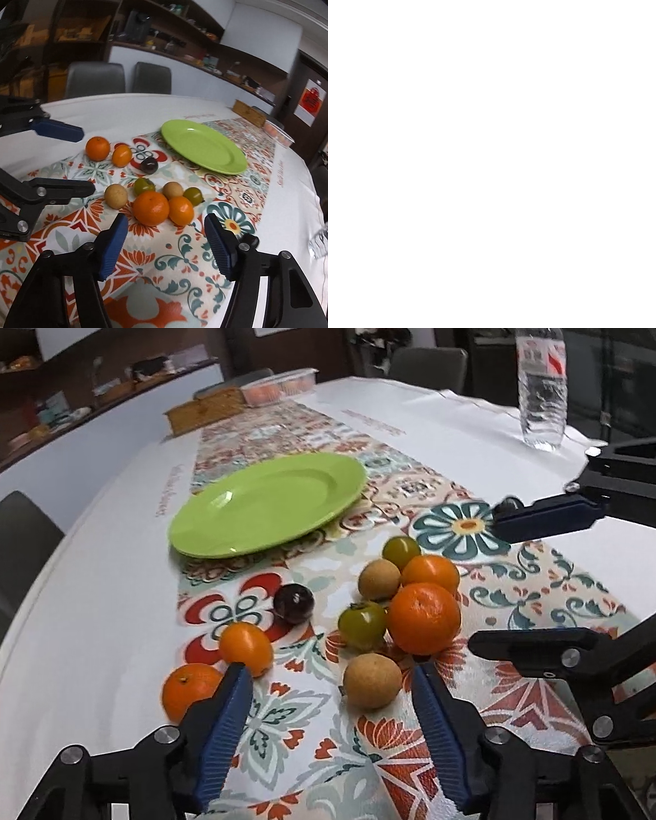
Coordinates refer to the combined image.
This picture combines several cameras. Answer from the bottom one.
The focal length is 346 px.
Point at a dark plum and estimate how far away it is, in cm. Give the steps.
Pixel: (294, 603)
Opposite edges: (274, 595), (312, 611)
Span in pixels = √((312 - 274)² + (611 - 595)²) = 41 px
Physical span ≈ 2.6 cm
Distance from the camera = focal length · physical span / span in pixels = 346 · 2.6 / 41 = 21.9 cm
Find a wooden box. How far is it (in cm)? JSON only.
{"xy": [204, 411], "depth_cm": 96.6}
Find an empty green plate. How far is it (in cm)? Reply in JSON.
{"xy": [269, 504], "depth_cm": 36.8}
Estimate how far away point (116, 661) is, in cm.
23.2
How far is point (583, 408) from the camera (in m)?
1.061
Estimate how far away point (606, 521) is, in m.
0.238
